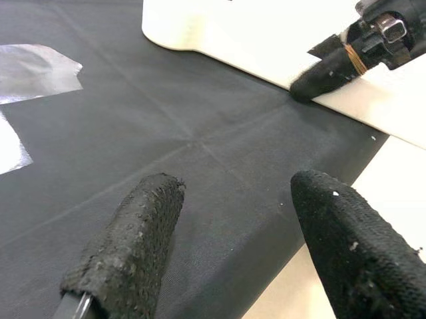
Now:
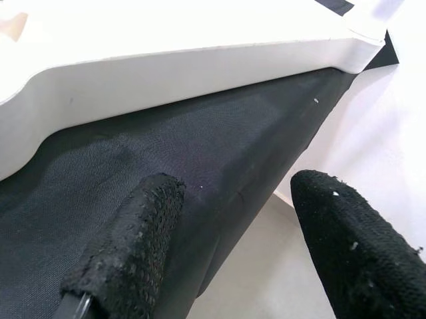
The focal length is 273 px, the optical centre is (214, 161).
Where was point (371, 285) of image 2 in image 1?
on the gripper
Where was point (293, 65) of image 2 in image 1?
[345, 111]
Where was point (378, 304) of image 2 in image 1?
on the gripper
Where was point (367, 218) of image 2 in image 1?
on the gripper
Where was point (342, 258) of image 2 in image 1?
on the gripper
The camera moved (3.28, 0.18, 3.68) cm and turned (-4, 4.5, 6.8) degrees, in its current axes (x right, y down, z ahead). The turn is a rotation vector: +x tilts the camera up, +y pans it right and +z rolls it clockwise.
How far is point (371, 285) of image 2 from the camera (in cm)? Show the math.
Same point in image 1: it moves with the camera, so can't triangulate
Estimated depth: about 5.8 cm
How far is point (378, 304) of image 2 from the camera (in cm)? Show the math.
Same point in image 1: it moves with the camera, so can't triangulate
Estimated depth: about 5.7 cm
